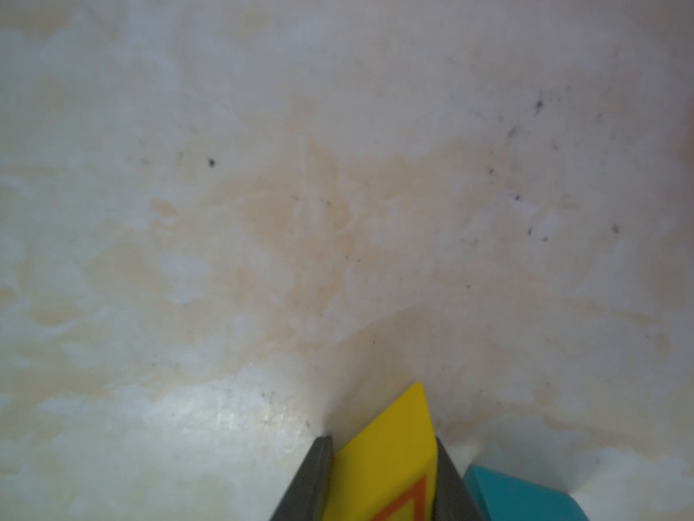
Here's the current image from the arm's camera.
* **measured fingertip distance to the yellow painted wooden block @ (388, 450) (mm):** 15
